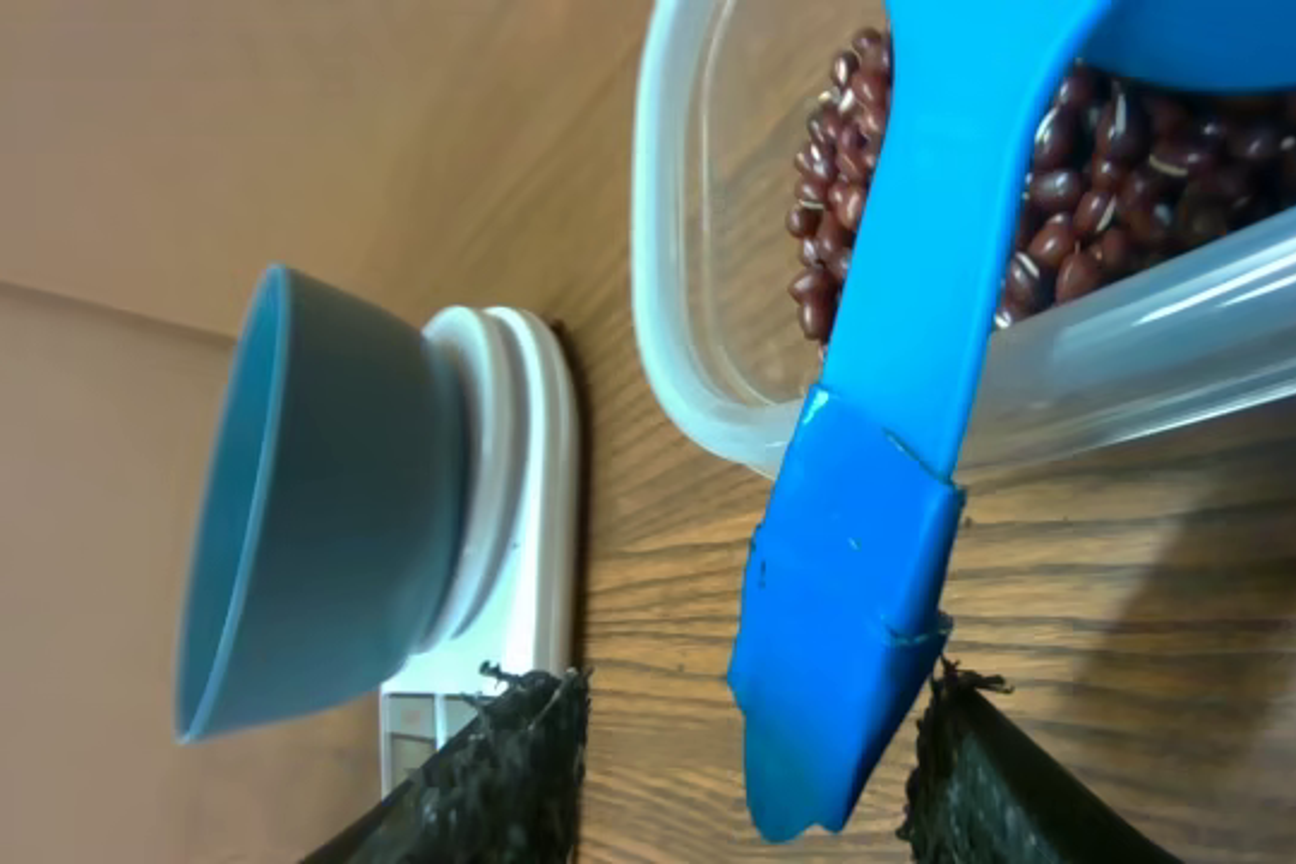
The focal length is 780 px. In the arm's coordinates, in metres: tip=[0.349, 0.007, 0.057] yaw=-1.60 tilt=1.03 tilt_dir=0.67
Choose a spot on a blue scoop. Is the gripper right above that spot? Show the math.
Blue scoop: pixel (843, 625)
Spot straight below the gripper: (1046, 697)
Gap right in the picture ≈ 0.024 m (measured parallel to the ground, though from here the point appears left of the landing spot)
Gap up in the picture ≈ 0.010 m
Picture right, in the arm's axes = (cos(yaw), sin(yaw)) = (cos(-1.60), sin(-1.60)) = (-0.029, -1.000)
Picture up, in the arm's axes = (-sin(yaw), cos(yaw)) = (1.000, -0.029)
Move = gap right * picture right + gap up * picture up = 0.024 * (-0.029, -1.000) + 0.010 * (1.000, -0.029) = (0.009, -0.024) m
Goal = tip + move = (0.349, 0.007) + (0.009, -0.024) = (0.358, -0.017) m
Distance to move = sqrt(0.009^2 + (-0.024)^2) = 0.026 m
Lined up (within 0.02 m)? 0.026 >= 0.02, so no
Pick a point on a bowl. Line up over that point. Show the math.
Bowl: pixel (330, 512)
Spot straight below the gripper: (1046, 697)
Gap right in the picture ≈ -0.171 m
Gap up in the picture ≈ 0.046 m
Picture right, in the arm's axes = (cos(yaw), sin(yaw)) = (cos(-1.60), sin(-1.60)) = (-0.029, -1.000)
Picture up, in the arm's axes = (-sin(yaw), cos(yaw)) = (1.000, -0.029)
Move = gap right * picture right + gap up * picture up = -0.171 * (-0.029, -1.000) + 0.046 * (1.000, -0.029) = (0.051, 0.170) m
Goal = tip + move = (0.349, 0.007) + (0.051, 0.170) = (0.400, 0.177) m
Distance to move = sqrt(0.051^2 + 0.170^2) = 0.177 m
Lined up before moving (within 0.02 m)? 0.177 >= 0.02, so no
